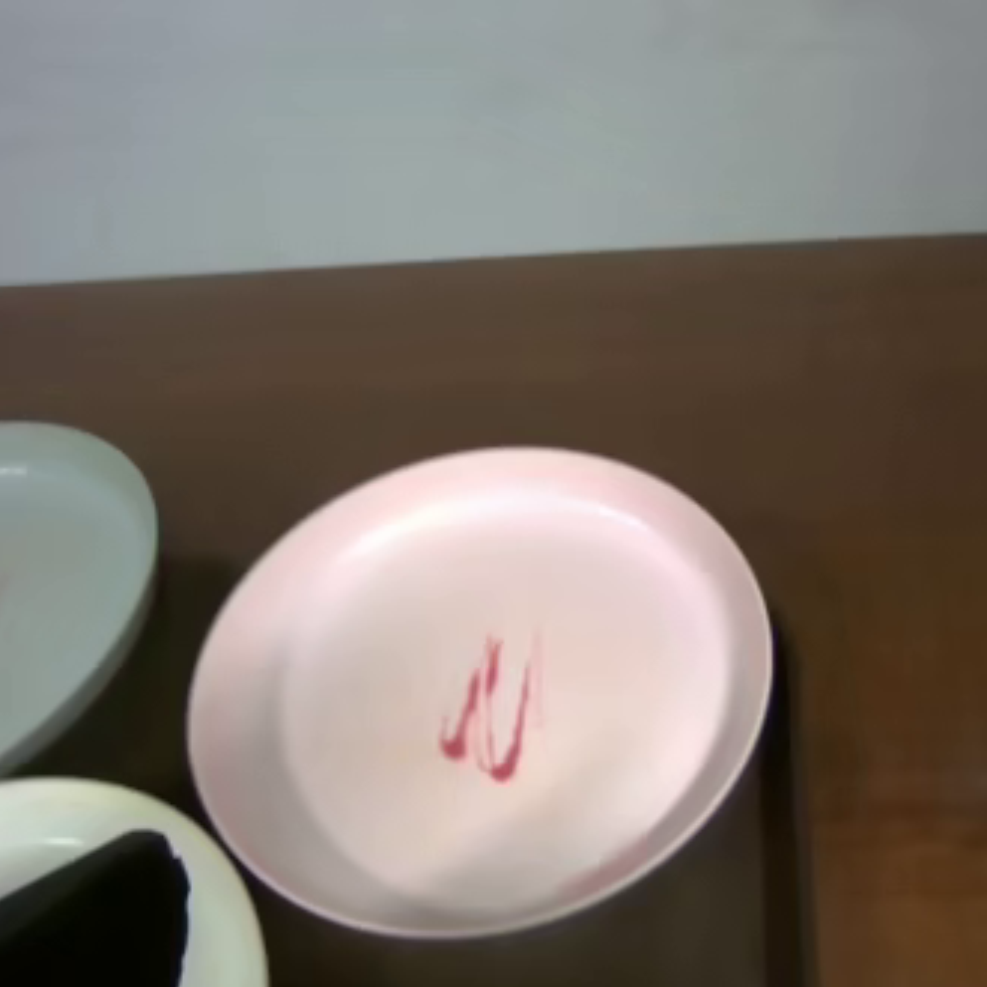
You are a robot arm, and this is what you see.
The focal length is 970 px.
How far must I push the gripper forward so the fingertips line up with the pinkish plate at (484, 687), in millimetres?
204 mm
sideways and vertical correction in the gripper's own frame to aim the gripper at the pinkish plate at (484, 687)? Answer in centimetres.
5.3 cm to the left, 11.2 cm down
